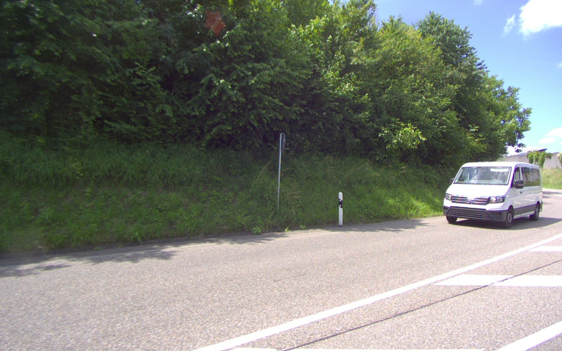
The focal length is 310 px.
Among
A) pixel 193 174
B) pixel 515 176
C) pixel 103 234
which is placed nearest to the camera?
pixel 103 234

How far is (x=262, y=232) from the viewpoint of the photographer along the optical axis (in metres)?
8.94

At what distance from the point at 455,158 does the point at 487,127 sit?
12299mm

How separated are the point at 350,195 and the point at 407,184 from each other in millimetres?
4914

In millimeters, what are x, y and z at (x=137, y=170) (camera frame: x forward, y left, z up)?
(8650, 3927, 130)

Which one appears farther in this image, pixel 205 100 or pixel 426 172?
pixel 426 172

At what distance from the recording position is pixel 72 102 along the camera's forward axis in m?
8.87

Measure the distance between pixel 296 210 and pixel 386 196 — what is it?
5668 millimetres

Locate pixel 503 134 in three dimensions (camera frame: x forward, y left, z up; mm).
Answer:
(31912, -23395, 4148)

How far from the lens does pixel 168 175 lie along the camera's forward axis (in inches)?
357

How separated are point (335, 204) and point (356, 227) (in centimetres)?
206

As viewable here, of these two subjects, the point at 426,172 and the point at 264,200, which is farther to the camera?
the point at 426,172

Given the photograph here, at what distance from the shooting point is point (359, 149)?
54.5 feet

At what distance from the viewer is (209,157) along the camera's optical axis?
10832mm

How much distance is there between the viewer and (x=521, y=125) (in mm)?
37799

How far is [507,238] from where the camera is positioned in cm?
799

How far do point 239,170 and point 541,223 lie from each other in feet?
37.0

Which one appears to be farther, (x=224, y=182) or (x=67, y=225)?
(x=224, y=182)

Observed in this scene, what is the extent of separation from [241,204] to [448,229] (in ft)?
21.2

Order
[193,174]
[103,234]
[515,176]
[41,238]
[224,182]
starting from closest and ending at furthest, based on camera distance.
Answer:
[41,238] → [103,234] → [193,174] → [224,182] → [515,176]

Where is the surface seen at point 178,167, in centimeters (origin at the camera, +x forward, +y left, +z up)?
(929, 303, 22)

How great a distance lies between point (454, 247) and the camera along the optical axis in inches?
276

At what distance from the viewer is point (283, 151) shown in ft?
39.0
